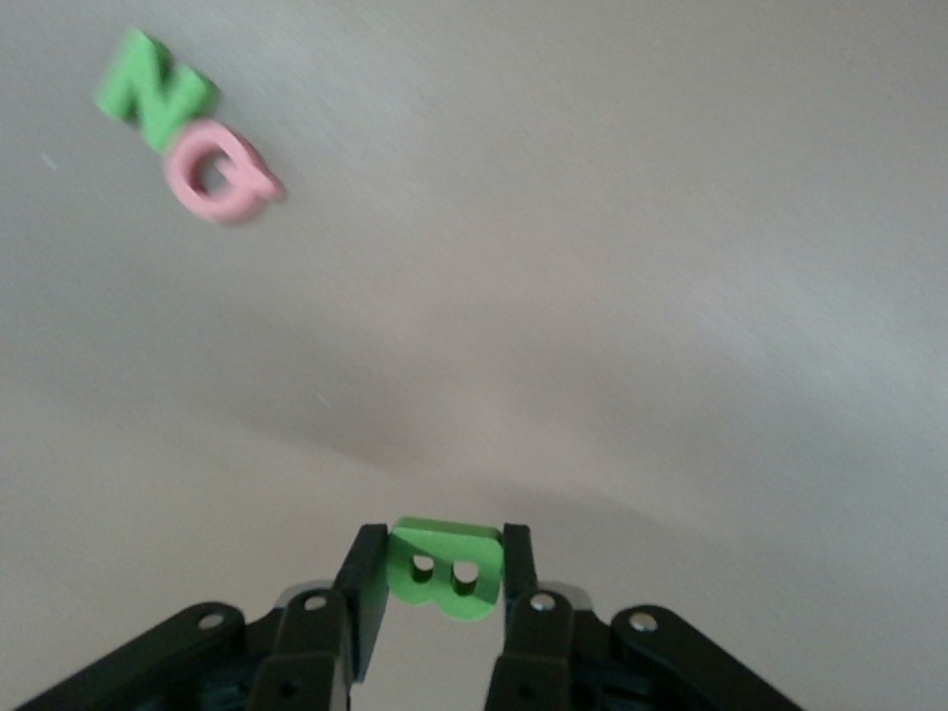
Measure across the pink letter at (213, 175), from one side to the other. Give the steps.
Actual size ≈ 3.4 cm
Opposite edges: (179, 201), (252, 148)
Size in pixels = √((252 - 179)² + (201 - 148)²) = 90 px
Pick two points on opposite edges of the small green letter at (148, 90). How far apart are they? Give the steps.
Actual size ≈ 3.2 cm
Opposite edges: (113, 64), (189, 120)
Size in pixels = √((189 - 113)² + (120 - 64)²) = 94 px
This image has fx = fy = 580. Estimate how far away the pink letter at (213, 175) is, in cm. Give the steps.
Depth = focal length × actual size / size in pixels = 580 × 3.4 / 90 = 21.9 cm
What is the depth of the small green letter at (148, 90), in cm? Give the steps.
Depth = focal length × actual size / size in pixels = 580 × 3.2 / 94 = 19.7 cm
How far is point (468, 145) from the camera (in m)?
0.204
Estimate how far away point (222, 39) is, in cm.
20.2
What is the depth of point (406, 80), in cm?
20.1
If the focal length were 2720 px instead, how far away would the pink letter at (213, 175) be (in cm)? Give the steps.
Depth = focal length × actual size / size in pixels = 2720 × 3.4 / 90 = 102.8 cm
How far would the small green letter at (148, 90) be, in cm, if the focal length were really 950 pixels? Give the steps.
Depth = focal length × actual size / size in pixels = 950 × 3.2 / 94 = 32.3 cm
